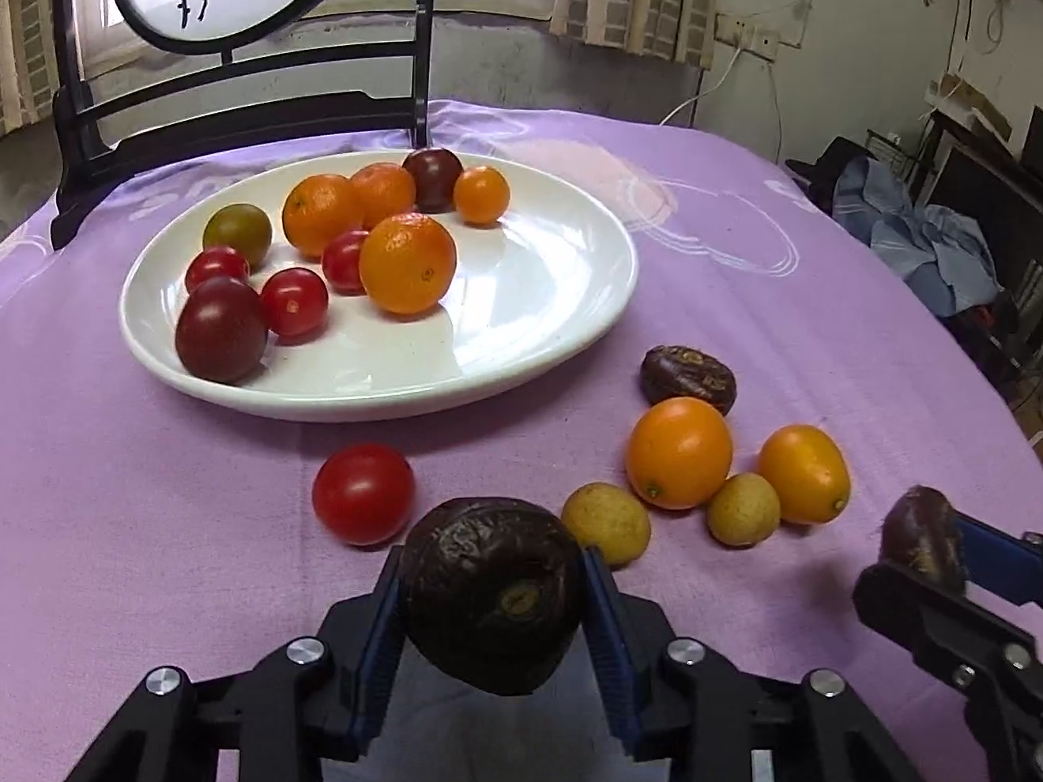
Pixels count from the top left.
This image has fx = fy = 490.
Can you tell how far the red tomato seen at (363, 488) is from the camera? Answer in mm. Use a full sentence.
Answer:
From the viewpoint of this photo, the red tomato seen at (363, 488) is 134 mm away.
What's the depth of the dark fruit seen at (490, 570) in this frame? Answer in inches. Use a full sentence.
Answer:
In camera coordinates, the dark fruit seen at (490, 570) has a depth of 3.8 in.
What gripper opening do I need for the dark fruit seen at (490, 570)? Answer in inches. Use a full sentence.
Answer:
A grasp on the dark fruit seen at (490, 570) requires a jaw opening of about 1.7 in.
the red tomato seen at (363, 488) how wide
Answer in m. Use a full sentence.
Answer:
Edge to edge, the red tomato seen at (363, 488) spans 0.030 m.
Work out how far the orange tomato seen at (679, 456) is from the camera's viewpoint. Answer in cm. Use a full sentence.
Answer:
The orange tomato seen at (679, 456) sits 14.8 cm from the camera.
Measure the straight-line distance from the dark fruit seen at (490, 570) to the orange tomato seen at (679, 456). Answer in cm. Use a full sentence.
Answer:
Going straight from the dark fruit seen at (490, 570) to the orange tomato seen at (679, 456) covers 8.2 cm.
